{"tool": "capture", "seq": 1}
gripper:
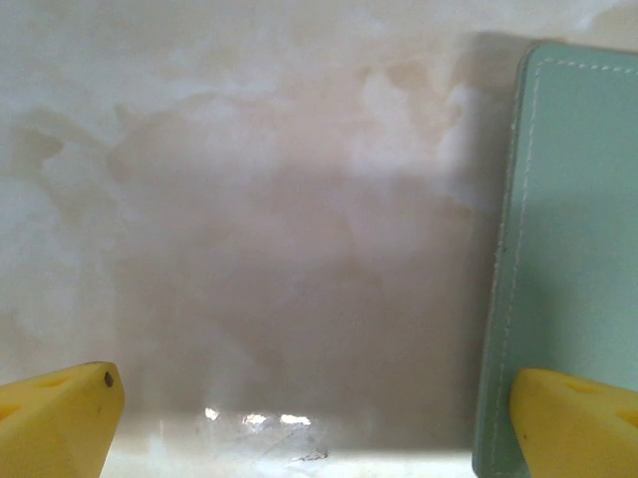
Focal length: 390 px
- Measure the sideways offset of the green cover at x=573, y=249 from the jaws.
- Just about 6.1cm to the right.
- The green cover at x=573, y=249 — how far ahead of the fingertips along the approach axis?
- Approximately 1.3cm.
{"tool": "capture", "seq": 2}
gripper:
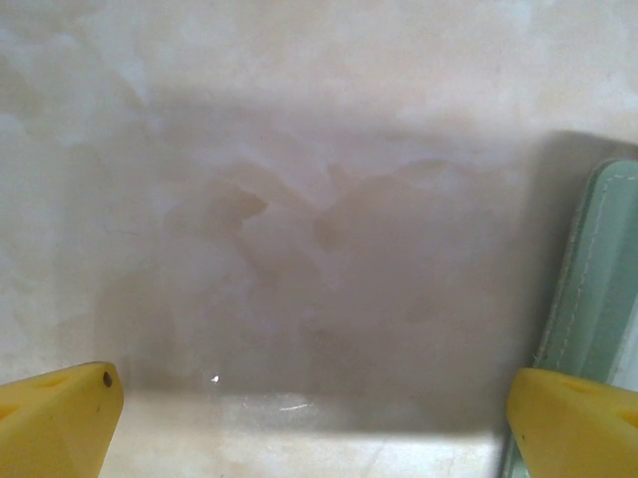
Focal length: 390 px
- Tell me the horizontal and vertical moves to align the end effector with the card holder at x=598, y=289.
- Go 6.3cm to the right and 2.4cm up.
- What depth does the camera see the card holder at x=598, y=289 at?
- 8.7cm.
